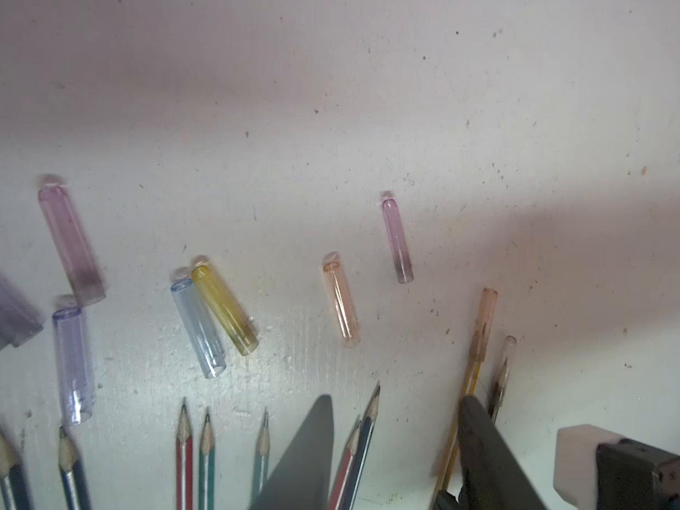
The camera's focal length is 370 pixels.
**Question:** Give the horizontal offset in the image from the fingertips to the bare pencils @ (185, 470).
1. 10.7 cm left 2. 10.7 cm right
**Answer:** 1. 10.7 cm left

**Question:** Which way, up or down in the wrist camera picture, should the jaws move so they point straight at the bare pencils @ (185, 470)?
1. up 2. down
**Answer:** 2. down

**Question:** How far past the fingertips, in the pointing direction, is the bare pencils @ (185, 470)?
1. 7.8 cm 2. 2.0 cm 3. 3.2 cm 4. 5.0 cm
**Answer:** 4. 5.0 cm

